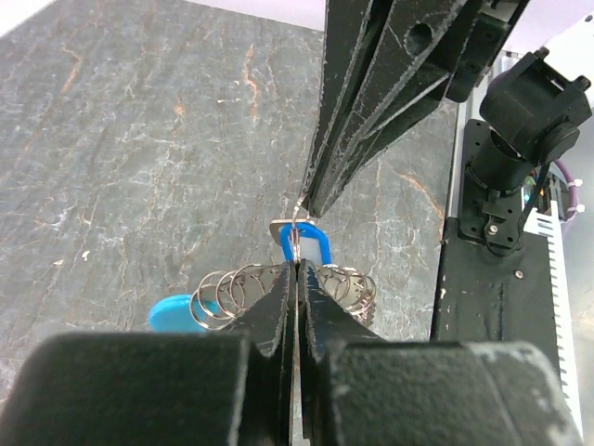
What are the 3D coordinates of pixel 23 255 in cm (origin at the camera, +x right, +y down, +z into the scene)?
(-28.1, 3.2, 36.3)

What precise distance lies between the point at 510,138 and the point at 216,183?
314 mm

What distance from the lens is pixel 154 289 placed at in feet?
1.152

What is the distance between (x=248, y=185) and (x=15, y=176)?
10.59 inches

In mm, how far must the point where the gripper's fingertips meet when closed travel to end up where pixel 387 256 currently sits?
255

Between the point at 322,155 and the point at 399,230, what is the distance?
0.280 meters

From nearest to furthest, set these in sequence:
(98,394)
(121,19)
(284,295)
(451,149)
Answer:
1. (98,394)
2. (284,295)
3. (451,149)
4. (121,19)

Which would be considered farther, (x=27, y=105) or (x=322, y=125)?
(x=27, y=105)

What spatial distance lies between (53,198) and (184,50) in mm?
308

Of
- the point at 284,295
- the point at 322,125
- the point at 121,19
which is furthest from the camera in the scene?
the point at 121,19

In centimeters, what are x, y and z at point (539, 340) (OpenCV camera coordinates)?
(22.6, 11.1, 34.2)

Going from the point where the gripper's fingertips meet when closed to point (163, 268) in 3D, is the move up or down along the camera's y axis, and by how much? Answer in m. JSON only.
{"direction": "down", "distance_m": 0.026}

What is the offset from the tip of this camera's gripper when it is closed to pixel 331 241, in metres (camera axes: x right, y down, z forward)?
(0.033, 0.000, 0.243)

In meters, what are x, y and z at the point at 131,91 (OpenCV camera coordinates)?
(-0.240, -0.186, 0.507)

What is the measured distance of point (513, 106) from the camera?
33.9cm

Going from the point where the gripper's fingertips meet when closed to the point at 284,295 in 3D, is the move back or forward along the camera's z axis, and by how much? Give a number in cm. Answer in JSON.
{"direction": "back", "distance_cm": 4.3}

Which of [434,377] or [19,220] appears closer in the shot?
[434,377]

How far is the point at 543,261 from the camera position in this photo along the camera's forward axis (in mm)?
389

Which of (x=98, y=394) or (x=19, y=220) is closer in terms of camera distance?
(x=98, y=394)

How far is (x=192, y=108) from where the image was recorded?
19.46 inches

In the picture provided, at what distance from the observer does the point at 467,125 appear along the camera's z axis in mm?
492

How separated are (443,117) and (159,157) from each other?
0.388m

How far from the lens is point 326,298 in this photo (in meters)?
0.104

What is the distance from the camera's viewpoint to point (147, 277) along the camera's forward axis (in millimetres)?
358

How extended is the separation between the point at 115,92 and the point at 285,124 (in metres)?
0.244

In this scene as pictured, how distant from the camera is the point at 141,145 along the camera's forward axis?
0.452 m

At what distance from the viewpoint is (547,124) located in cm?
32.1
